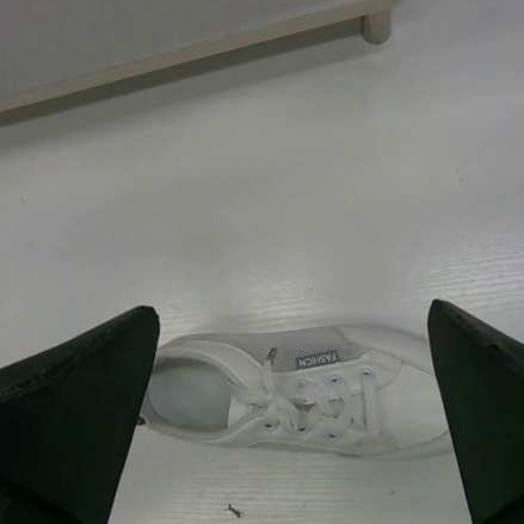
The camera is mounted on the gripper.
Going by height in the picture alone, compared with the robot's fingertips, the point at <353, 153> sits higher.
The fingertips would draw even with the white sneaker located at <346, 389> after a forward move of 0.040 m.
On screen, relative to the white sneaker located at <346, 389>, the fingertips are higher.
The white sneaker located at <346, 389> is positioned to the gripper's right.
